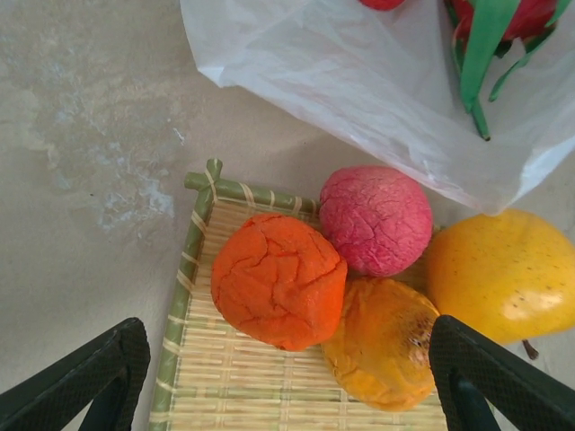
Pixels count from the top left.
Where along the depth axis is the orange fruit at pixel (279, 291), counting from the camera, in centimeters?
I'd say 14.6cm.

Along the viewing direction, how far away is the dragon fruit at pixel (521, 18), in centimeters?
The camera is 26.0cm from the dragon fruit at pixel (521, 18).

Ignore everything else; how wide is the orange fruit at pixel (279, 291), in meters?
roughly 0.060m

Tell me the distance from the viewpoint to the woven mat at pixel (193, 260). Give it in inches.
The camera is 7.4in from the woven mat at pixel (193, 260).

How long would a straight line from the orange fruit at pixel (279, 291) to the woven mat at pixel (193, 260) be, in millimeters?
It's about 63mm.

